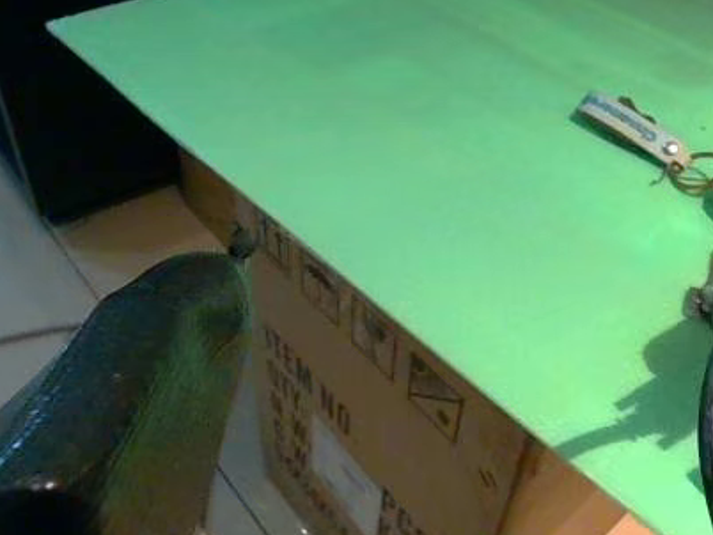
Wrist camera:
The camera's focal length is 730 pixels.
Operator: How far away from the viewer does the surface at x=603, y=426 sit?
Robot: 23.9 cm
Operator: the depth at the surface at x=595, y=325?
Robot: 27.3 cm
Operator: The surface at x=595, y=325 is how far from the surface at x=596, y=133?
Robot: 14.6 cm
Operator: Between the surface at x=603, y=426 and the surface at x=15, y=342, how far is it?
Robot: 83.9 cm
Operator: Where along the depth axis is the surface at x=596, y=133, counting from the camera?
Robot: 37.7 cm
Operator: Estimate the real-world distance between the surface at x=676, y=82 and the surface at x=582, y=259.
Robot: 20.3 cm
